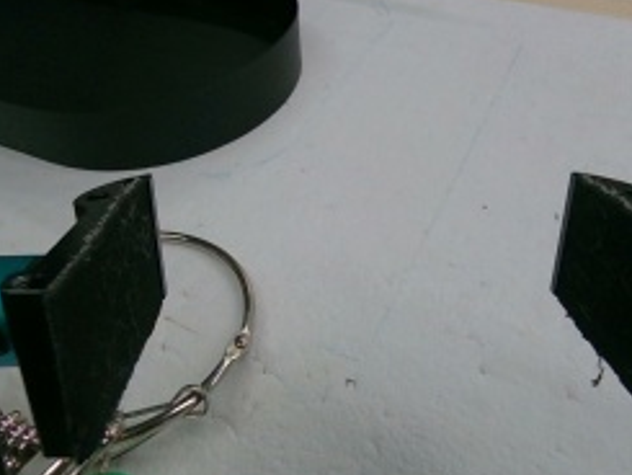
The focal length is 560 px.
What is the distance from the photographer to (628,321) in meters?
0.085

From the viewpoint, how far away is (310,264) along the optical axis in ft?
0.638

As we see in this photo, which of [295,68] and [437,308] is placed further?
[295,68]

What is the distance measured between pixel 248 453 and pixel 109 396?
0.247 ft

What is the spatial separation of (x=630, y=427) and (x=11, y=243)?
0.214m

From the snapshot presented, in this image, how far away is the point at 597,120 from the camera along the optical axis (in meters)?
0.238

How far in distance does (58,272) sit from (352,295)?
12.0 centimetres

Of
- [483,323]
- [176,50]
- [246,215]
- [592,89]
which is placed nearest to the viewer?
[483,323]

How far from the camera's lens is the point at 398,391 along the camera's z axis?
0.159 meters

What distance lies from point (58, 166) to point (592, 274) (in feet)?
0.724

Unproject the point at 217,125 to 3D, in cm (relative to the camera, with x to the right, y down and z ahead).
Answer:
(-4.1, -4.7, 23.5)

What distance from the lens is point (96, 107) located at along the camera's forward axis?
10.68 inches

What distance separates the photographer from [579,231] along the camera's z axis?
0.319 feet

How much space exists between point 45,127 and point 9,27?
0.521 ft

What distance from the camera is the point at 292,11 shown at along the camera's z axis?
280 millimetres

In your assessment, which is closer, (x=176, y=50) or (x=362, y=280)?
(x=362, y=280)

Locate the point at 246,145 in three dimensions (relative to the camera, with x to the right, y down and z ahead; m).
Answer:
(-0.030, -0.040, 0.243)

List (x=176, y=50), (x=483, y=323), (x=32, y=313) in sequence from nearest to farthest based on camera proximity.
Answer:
(x=32, y=313) → (x=483, y=323) → (x=176, y=50)

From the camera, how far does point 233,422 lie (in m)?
0.156

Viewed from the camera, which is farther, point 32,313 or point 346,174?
point 346,174

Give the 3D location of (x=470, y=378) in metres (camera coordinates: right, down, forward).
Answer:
(0.044, 0.040, 0.161)

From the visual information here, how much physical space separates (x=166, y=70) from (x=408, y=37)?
0.422 ft

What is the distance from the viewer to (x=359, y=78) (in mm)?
274
